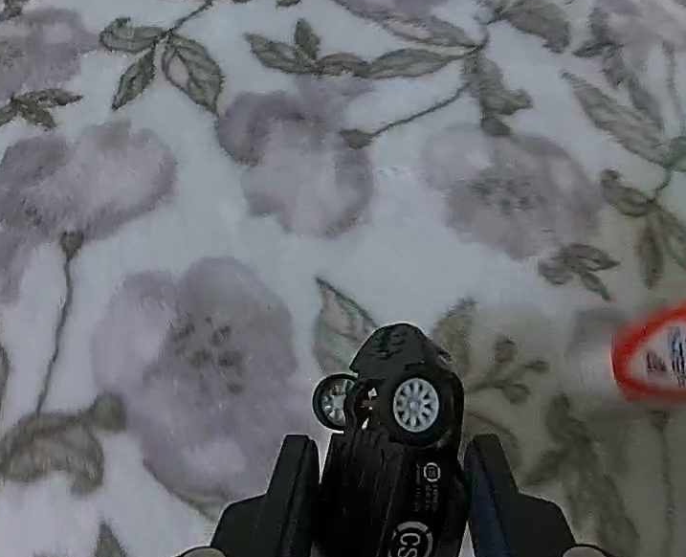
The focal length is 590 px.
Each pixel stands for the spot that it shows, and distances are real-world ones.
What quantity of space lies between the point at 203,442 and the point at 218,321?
0.037m

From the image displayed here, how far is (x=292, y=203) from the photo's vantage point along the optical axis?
0.640 ft

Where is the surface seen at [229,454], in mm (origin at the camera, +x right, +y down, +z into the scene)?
(-33, 50, 163)

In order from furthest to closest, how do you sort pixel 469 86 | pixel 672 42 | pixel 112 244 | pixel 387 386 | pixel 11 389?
pixel 672 42, pixel 469 86, pixel 112 244, pixel 11 389, pixel 387 386

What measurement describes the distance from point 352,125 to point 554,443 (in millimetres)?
133

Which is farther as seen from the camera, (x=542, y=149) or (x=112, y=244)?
(x=542, y=149)

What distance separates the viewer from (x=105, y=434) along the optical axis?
15.8 centimetres

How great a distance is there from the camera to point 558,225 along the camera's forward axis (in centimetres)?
21.3

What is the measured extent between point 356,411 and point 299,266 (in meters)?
0.089

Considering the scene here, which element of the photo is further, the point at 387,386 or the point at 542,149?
the point at 542,149

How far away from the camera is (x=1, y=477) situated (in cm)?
14.6

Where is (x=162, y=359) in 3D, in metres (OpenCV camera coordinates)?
(-0.054, 0.024, 0.169)

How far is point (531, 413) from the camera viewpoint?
185mm

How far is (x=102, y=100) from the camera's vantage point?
19.6 cm

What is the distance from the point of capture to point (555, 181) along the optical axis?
0.723 ft

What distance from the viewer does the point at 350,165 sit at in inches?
8.05

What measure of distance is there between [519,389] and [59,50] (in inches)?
8.37

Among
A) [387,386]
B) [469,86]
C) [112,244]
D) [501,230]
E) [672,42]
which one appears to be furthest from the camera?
[672,42]

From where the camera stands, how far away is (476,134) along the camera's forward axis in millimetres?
221

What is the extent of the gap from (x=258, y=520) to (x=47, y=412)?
10.2 centimetres

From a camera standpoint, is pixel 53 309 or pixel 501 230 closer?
pixel 53 309

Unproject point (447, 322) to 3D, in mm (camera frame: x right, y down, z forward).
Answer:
(34, 14, 190)

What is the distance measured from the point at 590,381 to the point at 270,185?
0.429ft
